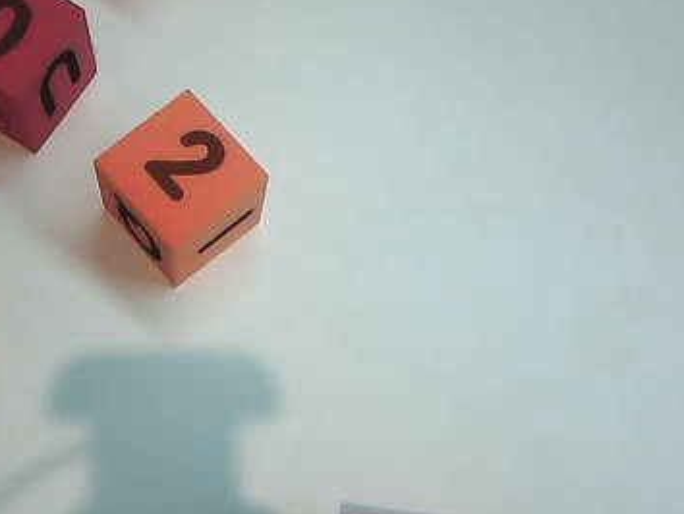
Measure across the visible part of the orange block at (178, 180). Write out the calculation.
Physical size ≈ 6.4 cm
Endpoints: (133, 130), (232, 242)
Size in the image = √((232 - 133)² + (242 - 130)²) = 149 px
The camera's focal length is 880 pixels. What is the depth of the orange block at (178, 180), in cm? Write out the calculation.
Depth = focal length × physical size / size in the image = 880 × 6.4 / 149 = 37.8 cm
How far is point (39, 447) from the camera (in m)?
0.368
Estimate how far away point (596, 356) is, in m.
0.391
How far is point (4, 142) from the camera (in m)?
0.405
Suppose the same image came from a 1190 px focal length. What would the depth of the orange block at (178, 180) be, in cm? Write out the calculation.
Depth = focal length × physical size / size in the image = 1190 × 6.4 / 149 = 51.1 cm
